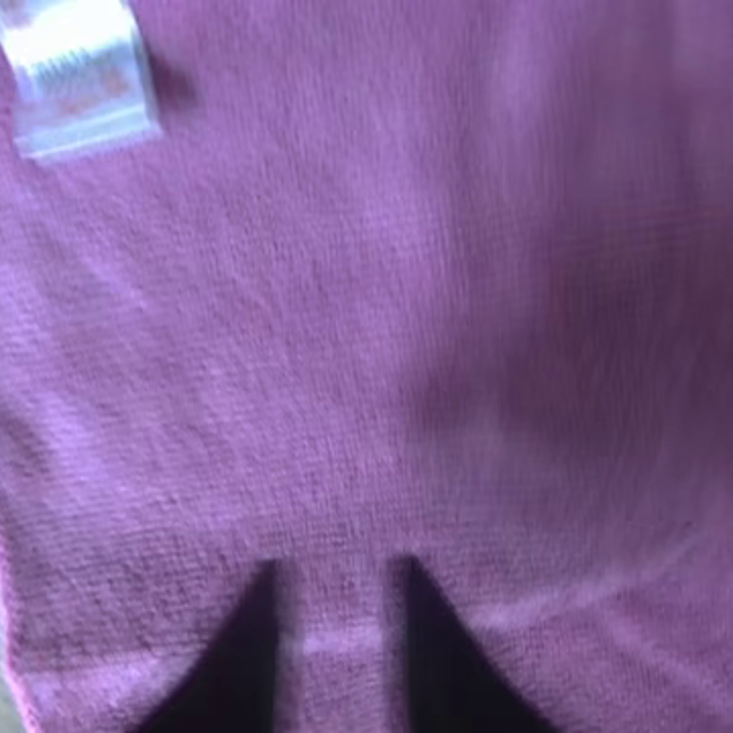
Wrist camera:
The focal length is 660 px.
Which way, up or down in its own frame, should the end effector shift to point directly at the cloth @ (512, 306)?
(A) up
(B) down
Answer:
A
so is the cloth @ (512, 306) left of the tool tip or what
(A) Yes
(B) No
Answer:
B
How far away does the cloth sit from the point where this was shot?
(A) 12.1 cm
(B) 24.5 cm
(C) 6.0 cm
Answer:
A
